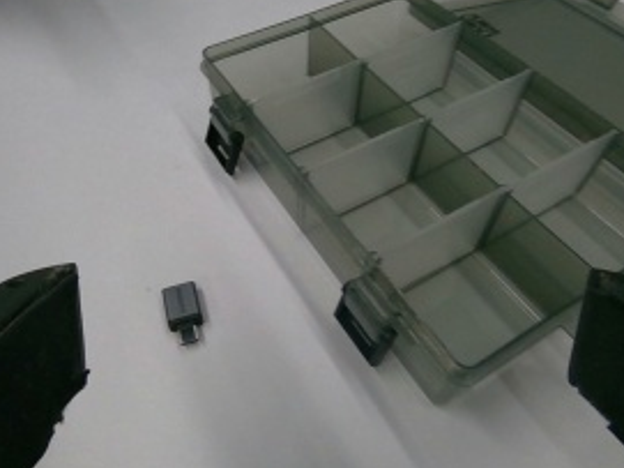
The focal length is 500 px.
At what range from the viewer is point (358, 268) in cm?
18.6

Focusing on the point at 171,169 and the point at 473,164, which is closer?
the point at 473,164

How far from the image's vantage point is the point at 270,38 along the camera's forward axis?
0.26 m

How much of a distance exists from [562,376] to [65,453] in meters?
0.19

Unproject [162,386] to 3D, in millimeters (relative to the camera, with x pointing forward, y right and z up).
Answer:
(191, -59, -60)

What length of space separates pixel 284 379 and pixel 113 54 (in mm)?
244

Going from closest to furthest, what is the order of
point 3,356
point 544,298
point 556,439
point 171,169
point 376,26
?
point 3,356 → point 556,439 → point 544,298 → point 171,169 → point 376,26

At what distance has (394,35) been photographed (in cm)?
29.8

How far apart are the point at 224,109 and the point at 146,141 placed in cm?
6.1

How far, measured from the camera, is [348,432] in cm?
18.3

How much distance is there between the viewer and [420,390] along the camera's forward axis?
0.19m

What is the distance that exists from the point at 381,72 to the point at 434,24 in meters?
0.05

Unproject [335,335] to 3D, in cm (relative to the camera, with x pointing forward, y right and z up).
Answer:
(20.6, 0.9, -4.2)

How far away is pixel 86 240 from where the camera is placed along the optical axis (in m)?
0.23

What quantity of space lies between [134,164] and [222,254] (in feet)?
0.25

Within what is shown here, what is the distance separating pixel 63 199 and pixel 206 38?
0.497ft

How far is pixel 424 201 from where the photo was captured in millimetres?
246

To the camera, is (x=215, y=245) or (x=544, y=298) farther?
(x=215, y=245)

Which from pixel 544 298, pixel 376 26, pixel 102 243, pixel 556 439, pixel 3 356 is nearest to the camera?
pixel 3 356

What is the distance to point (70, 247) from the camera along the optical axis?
22.8 cm

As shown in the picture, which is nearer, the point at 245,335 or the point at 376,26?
the point at 245,335

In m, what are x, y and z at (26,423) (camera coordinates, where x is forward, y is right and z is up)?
(0.069, -0.042, -0.027)

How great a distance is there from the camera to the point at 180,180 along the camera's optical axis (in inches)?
9.99
